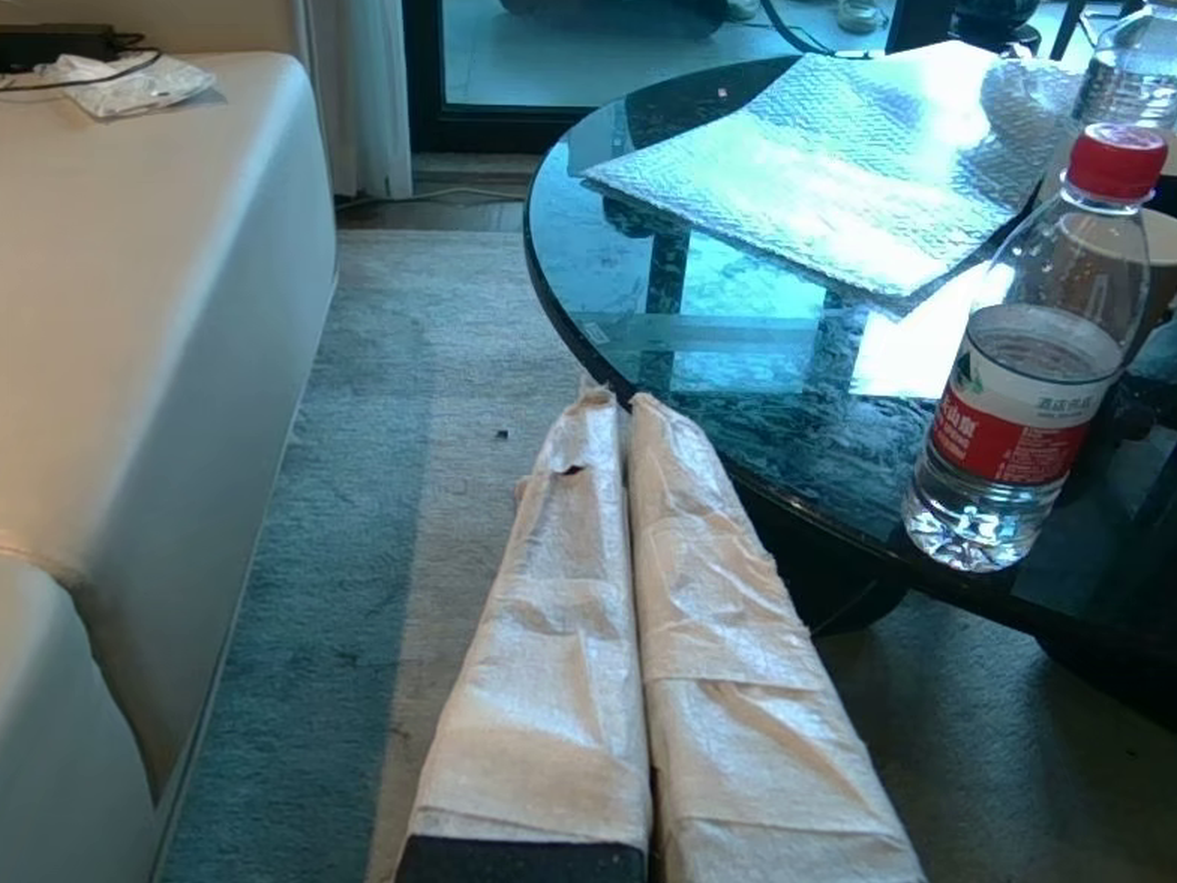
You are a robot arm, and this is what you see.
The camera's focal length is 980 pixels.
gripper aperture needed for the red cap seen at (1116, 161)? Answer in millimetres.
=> To grasp the red cap seen at (1116, 161), the gripper must open about 33 millimetres.
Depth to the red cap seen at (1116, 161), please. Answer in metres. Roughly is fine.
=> The camera sees the red cap seen at (1116, 161) at a depth of 0.37 metres.
